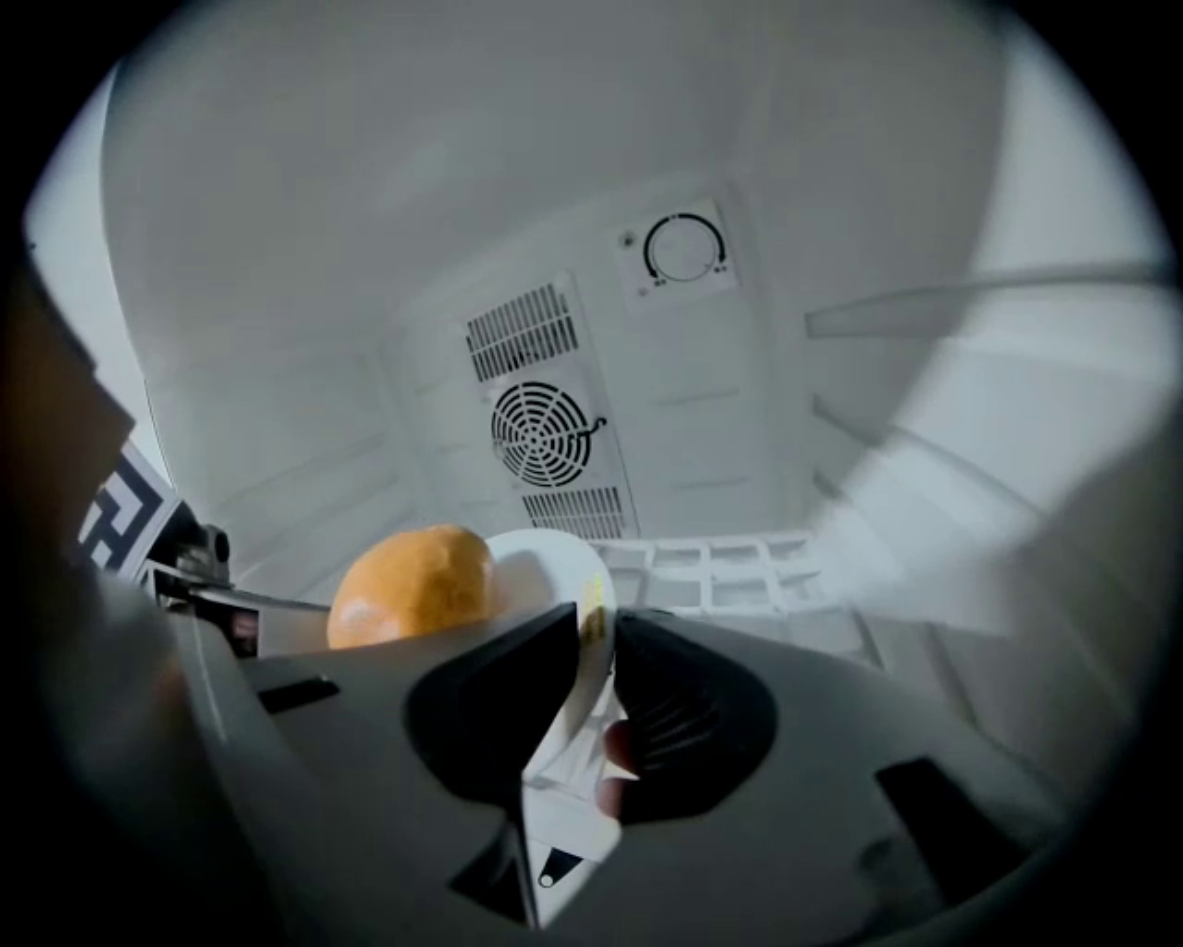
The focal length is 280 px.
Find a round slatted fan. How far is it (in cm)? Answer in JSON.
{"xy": [540, 426], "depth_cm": 18.8}
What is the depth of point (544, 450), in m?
0.198
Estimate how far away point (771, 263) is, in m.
0.112
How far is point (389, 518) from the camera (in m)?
0.238
